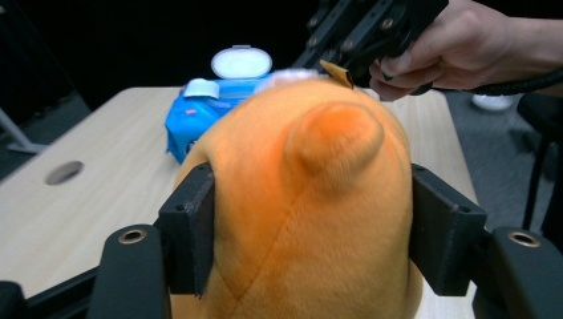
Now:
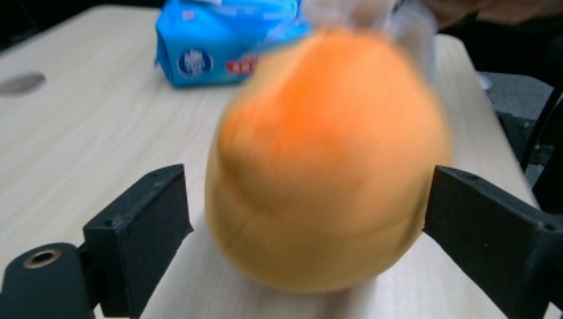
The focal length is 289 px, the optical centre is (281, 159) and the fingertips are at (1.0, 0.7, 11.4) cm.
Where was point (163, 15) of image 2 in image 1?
[171, 113]
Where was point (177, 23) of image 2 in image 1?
[182, 119]
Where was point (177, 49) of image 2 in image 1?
[183, 140]
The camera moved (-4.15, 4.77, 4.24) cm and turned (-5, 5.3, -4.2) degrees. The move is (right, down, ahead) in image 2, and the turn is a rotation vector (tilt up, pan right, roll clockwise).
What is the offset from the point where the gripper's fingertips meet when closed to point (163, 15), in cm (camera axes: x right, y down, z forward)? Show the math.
In image 1: (171, 113)
Lens distortion: small
With the camera's turn undone = (171, 113) rotated by (5, -5.3, 4.2) degrees = (142, 75)
Disparity in y = 75 - 15 = 60 px
Pixels from centre = 75 - 159 = -84 px
Depth = (focal length * move down - pixels from centre * move ahead) / disparity = (289 * 4.77 - (-84) * 4.24) / 60 = (1378.53 - (-356.16)) / 60 = 1734.69 / 60 = 28.9 cm
Right of the camera ~ -11.9 cm
Down from the camera ~ -14.5 cm
From the fingertips = (right, down, depth) - fingertips = (-11.9, -14.5, 28.9) - (1.0, 0.7, 11.4) = (-12.9, -15.2, 17.5) cm
Between the fingers? no
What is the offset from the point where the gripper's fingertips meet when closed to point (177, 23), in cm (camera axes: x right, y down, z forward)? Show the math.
In image 1: (182, 119)
Lens distortion: small
With the camera's turn undone = (182, 119) rotated by (5, -5.3, 4.2) degrees = (153, 82)
Disparity in y = 82 - 23 = 59 px
Pixels from centre = 82 - 159 = -77 px
Depth = (focal length * move down - pixels from centre * move ahead) / disparity = (289 * 4.77 - (-77) * 4.24) / 59 = (1378.53 - (-326.48)) / 59 = 1705.01 / 59 = 28.9 cm
Right of the camera ~ -10.6 cm
Down from the camera ~ -13.8 cm
From the fingertips = (right, down, depth) - fingertips = (-10.6, -13.8, 28.9) - (1.0, 0.7, 11.4) = (-11.6, -14.5, 17.5) cm
Between the fingers? no
